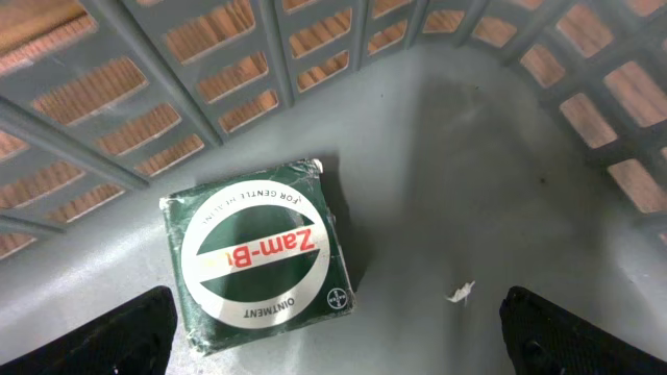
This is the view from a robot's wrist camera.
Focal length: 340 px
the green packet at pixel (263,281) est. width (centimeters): 6
